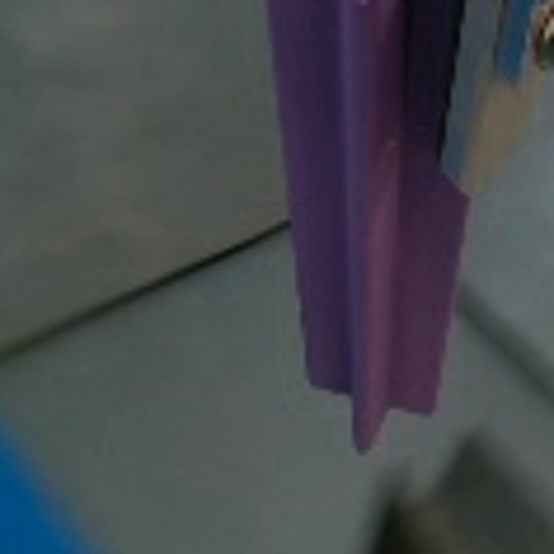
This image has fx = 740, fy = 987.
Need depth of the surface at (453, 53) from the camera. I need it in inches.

4.8

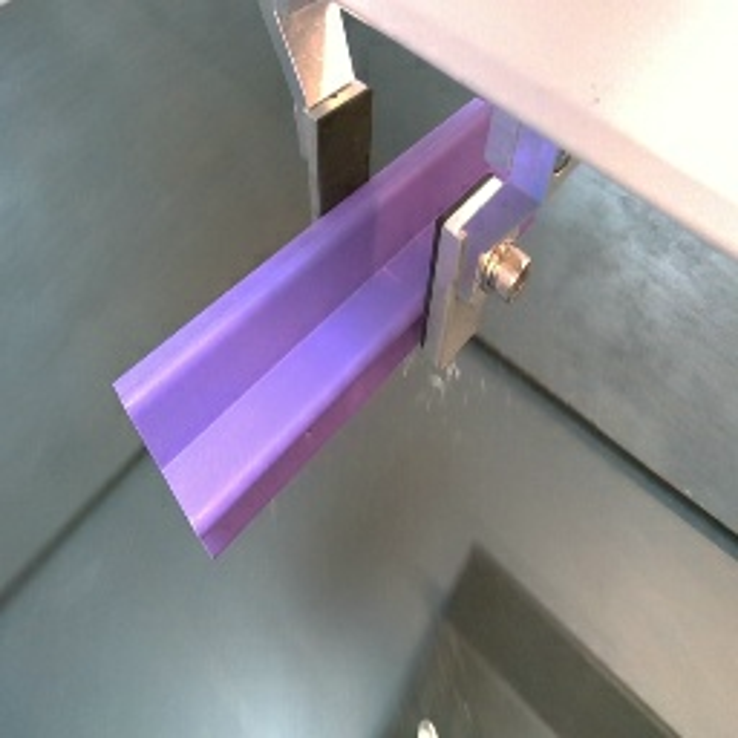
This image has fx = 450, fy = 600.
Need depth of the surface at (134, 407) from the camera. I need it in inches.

4.2

